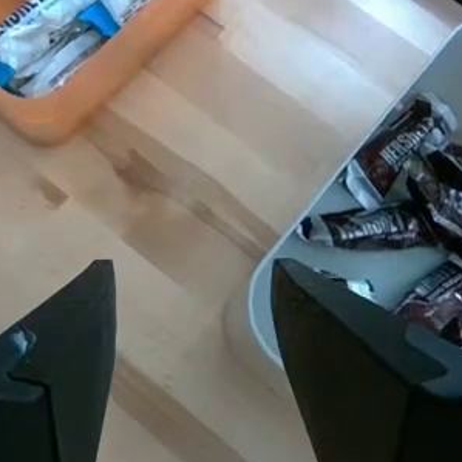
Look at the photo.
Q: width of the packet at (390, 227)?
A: approximately 0.020 m
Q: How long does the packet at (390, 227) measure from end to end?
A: approximately 0.066 m
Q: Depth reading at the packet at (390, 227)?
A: approximately 0.258 m
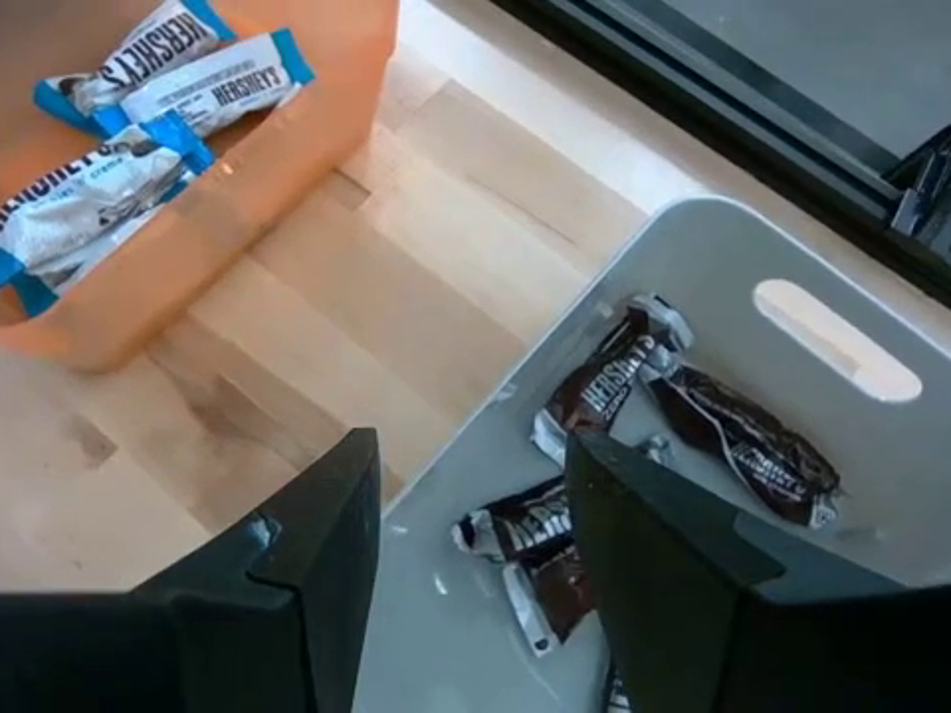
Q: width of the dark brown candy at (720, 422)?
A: approximately 0.024 m
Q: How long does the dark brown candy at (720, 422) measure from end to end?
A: approximately 0.075 m
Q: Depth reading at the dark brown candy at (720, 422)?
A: approximately 0.233 m
